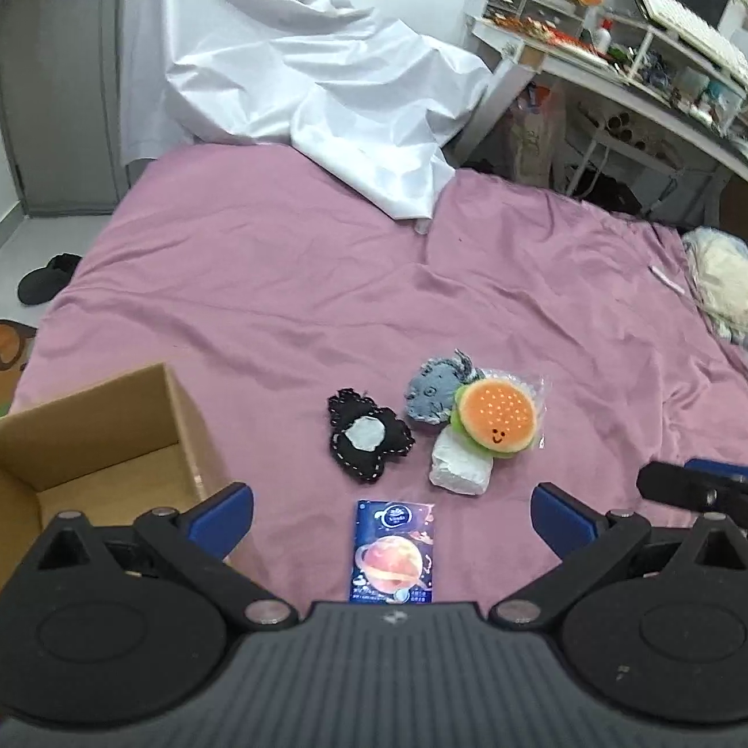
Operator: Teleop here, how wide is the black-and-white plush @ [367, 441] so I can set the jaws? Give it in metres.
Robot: The real-world width of the black-and-white plush @ [367, 441] is close to 0.060 m.
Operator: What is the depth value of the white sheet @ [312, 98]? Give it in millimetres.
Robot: The distance between the lens and the white sheet @ [312, 98] is 558 mm.
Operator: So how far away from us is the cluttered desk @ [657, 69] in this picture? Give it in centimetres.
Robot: The cluttered desk @ [657, 69] lies at roughly 67.2 cm from the camera.
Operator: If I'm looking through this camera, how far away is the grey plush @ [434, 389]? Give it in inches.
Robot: The distance from the camera to the grey plush @ [434, 389] is 12.7 in.
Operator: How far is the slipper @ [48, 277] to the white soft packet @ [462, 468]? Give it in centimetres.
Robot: The 3D distance between the slipper @ [48, 277] and the white soft packet @ [462, 468] comes to 114.5 cm.
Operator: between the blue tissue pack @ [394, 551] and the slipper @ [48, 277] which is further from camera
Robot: Looking at the blue tissue pack @ [394, 551] and the slipper @ [48, 277], the one further back is the slipper.
